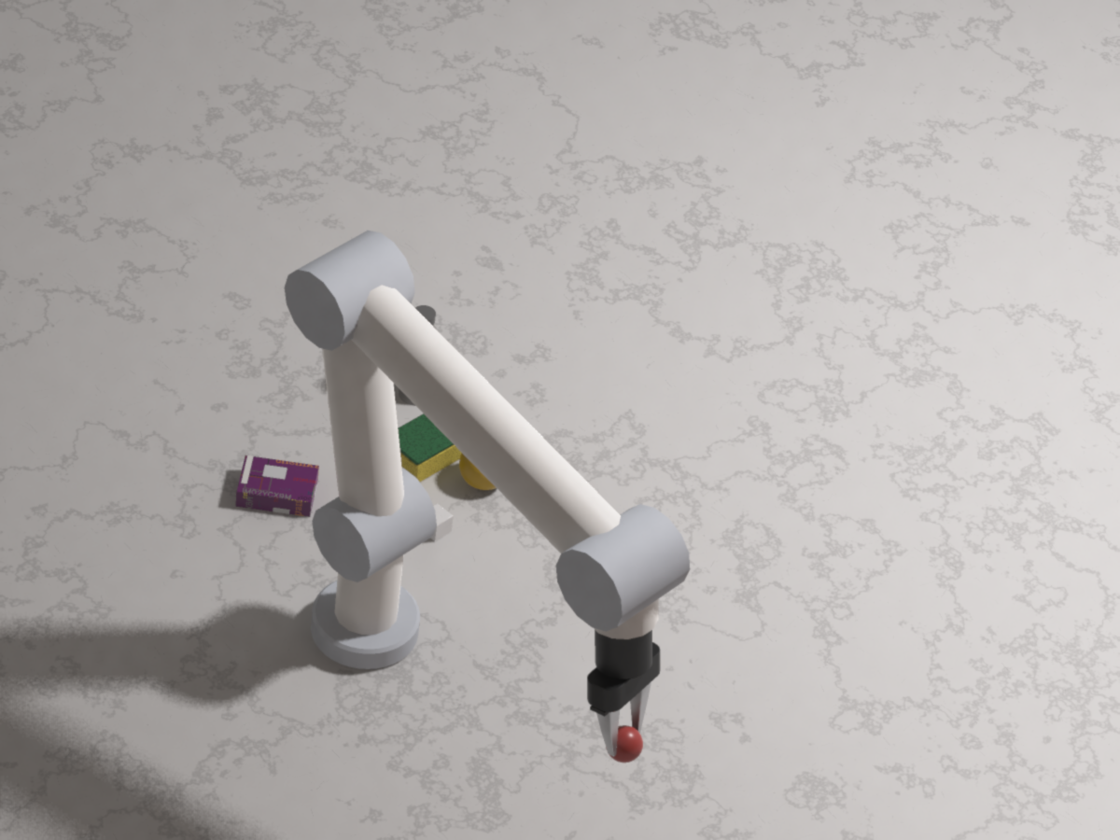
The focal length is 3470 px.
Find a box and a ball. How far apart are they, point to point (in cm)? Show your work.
Box: pixel (277, 485), depth ≈ 438.7 cm
Ball: pixel (627, 744), depth ≈ 393.7 cm
Gap in the image plane ≈ 51.9 cm
Depth gap = 438.7 - 393.7 = 45.0 cm
Total distance = √(gap in the image plane² + depth gap²) = √(51.9² + 45.0²) = 68.7 cm
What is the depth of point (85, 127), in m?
4.911
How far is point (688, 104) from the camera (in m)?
5.092
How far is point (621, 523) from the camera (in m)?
3.801
